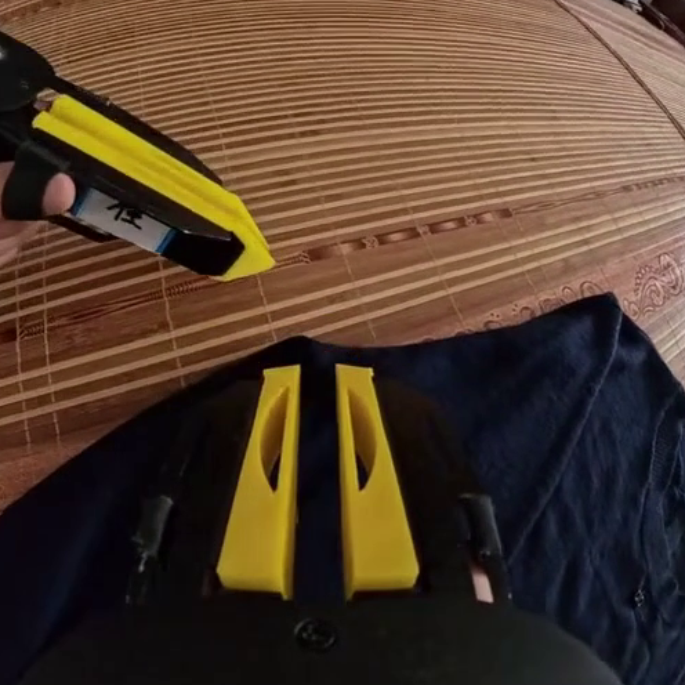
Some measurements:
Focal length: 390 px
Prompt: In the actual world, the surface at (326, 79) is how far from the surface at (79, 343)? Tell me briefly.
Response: Just about 40.9 centimeters.

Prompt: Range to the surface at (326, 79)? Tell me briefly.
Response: Roughly 41.7 centimeters from the viewpoint.

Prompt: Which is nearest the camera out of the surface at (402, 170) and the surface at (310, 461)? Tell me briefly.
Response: That's the surface at (310, 461).

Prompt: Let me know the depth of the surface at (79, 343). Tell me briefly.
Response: The camera is 26.8 centimeters from the surface at (79, 343).

